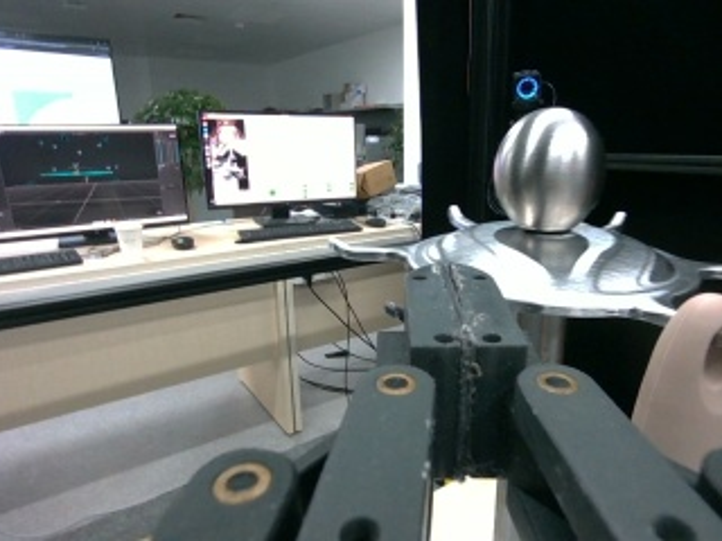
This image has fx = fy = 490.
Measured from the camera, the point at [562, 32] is 1.16 m away.
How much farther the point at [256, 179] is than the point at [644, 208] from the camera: 0.70 m.
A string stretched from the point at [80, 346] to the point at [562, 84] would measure 1.43 m.
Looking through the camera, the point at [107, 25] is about 4.36 m away.
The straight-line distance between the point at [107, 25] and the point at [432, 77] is 4.18 m.
